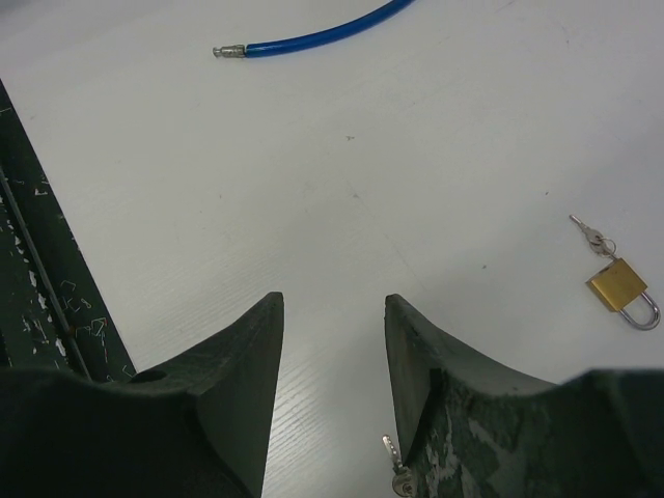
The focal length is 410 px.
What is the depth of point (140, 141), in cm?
39.5
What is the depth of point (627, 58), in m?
0.411
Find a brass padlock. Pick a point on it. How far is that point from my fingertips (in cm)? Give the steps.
Where the fingertips would meet: at (333, 304), depth: about 14.9 cm
Brass padlock: at (616, 284), depth: about 33.3 cm
Ahead = object depth - fingertip depth = 33.3 - 14.9 = 18.4 cm
Right of the fingertips: about 23.4 cm
Down from the fingertips: about 0.7 cm
Distance = sqrt(ahead^2 + right^2 + down^2) = sqrt(18.4^2 + 23.4^2 + 0.7^2) = 29.8 cm
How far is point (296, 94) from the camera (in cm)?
40.6
